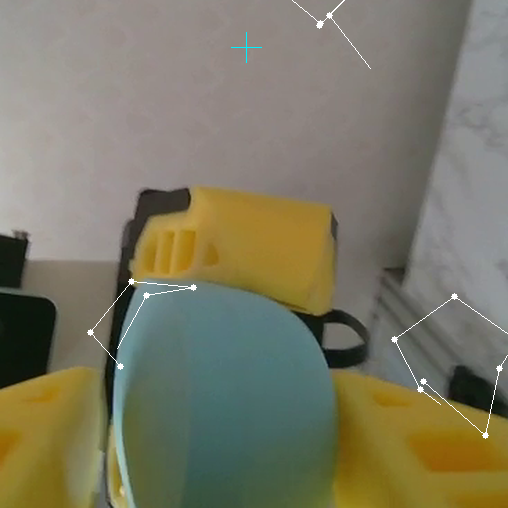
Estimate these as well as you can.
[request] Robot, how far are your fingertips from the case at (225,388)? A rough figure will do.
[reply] Roughly 2 centimeters
